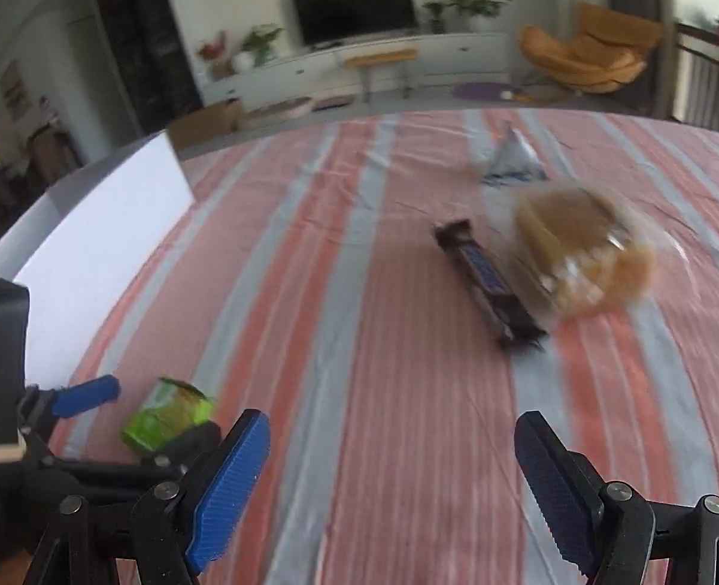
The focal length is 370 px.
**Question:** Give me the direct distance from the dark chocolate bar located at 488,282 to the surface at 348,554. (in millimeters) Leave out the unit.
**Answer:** 158

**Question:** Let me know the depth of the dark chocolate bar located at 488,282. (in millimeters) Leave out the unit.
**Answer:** 200

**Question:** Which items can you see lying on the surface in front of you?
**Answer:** Wrapped bar, packaged bread-like item, green packet, silvery pointed item, white box

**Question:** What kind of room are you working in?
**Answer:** A living room

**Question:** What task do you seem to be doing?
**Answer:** I seem to be picking up packaged snacks, perhaps to put them in a box.

